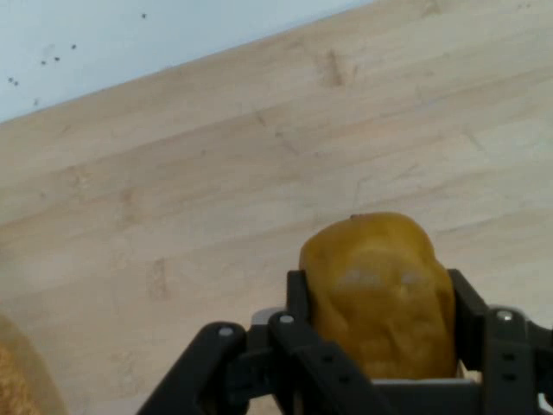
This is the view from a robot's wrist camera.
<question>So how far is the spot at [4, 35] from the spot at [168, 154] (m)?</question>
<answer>Around 0.176 meters.</answer>
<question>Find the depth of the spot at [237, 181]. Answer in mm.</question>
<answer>Around 316 millimeters.</answer>
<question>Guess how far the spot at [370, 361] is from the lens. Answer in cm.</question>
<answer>Around 14.6 centimeters.</answer>
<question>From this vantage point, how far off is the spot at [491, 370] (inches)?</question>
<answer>Around 4.2 inches.</answer>
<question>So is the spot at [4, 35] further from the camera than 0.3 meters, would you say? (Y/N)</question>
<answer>Y.</answer>
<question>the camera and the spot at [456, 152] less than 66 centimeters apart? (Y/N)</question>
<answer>Y.</answer>
